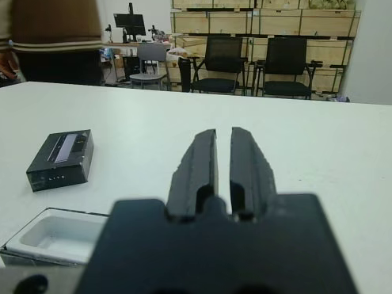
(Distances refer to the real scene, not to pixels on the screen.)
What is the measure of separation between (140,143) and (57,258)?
0.241 m

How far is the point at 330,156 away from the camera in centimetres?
33.6

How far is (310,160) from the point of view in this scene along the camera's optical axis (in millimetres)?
327

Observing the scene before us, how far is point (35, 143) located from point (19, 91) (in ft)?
1.587

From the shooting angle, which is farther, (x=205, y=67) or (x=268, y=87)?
(x=205, y=67)

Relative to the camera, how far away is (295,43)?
2370 millimetres

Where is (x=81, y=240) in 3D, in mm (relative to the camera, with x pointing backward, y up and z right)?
(-198, -74, -90)

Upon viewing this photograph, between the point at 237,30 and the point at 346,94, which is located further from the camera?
the point at 237,30

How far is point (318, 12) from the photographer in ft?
7.797

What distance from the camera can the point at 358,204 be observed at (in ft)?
0.778

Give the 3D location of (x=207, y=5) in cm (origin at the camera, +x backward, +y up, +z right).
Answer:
(-294.1, 179.4, 14.1)

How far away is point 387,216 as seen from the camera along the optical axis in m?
0.219

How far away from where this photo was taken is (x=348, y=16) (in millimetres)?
2288

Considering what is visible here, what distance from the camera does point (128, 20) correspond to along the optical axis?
3.804 m

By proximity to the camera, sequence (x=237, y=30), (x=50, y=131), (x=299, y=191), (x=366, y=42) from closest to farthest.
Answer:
(x=299, y=191)
(x=50, y=131)
(x=366, y=42)
(x=237, y=30)

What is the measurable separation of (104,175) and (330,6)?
120.45 inches

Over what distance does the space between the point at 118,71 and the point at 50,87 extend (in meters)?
3.597
